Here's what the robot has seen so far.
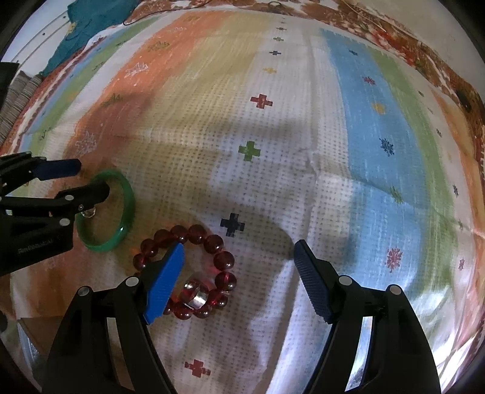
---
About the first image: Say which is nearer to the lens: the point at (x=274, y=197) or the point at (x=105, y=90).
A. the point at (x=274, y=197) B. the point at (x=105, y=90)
A

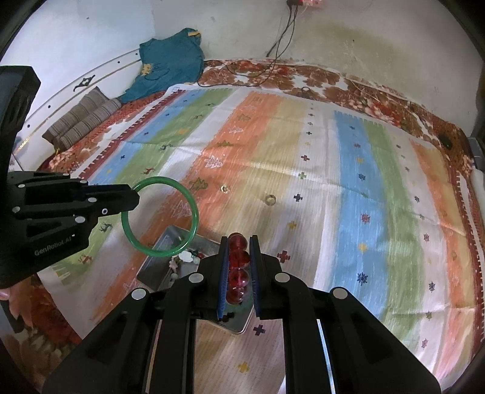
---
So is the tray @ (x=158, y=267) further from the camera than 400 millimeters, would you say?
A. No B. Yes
A

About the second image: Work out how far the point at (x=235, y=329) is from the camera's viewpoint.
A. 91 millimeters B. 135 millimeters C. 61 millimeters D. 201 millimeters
D

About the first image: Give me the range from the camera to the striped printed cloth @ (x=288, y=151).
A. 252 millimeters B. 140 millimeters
B

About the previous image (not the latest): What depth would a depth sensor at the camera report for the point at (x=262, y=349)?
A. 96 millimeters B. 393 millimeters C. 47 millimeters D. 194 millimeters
A

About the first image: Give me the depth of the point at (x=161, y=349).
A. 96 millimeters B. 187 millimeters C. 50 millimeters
A

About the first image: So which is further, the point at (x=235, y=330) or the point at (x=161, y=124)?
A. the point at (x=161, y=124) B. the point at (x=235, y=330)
A

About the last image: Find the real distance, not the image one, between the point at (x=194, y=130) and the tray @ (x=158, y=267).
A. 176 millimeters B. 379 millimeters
B

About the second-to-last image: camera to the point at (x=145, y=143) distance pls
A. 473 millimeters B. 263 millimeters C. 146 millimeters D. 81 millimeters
C

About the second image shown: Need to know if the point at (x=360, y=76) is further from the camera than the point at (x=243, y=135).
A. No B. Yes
B

